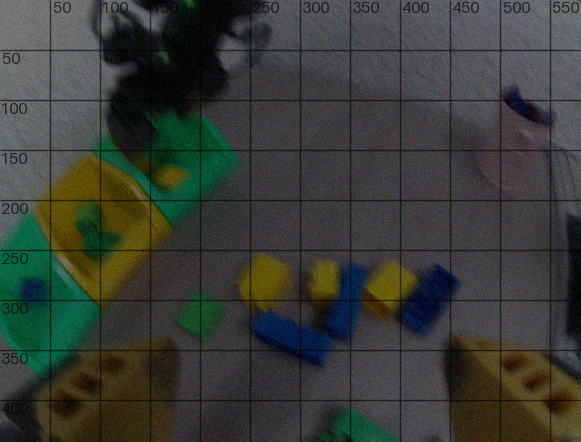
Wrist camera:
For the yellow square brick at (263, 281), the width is 4.2 centimetres.
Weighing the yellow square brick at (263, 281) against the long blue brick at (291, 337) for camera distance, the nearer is the long blue brick.
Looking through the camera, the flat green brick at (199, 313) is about 25.5 centimetres away.
